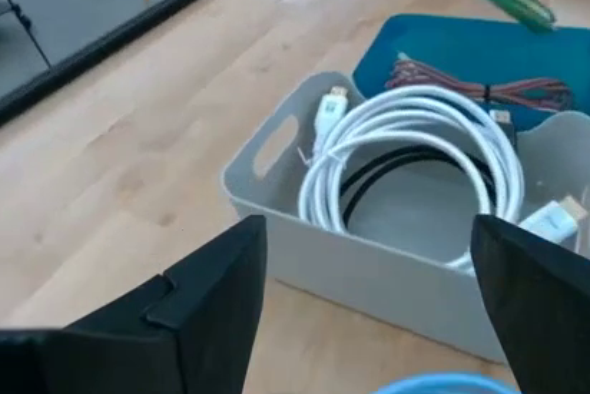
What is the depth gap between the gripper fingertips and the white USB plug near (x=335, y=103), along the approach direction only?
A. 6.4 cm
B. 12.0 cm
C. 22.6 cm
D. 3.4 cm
C
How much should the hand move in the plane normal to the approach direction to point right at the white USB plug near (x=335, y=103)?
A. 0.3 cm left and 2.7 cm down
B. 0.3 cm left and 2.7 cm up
A
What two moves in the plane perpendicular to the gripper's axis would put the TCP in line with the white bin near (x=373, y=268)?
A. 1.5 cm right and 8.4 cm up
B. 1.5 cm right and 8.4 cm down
B
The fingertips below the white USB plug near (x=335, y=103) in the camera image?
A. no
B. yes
B
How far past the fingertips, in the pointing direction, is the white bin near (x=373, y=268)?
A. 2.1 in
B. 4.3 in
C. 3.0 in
B
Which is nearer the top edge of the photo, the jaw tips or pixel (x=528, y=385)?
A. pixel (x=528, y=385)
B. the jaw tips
B
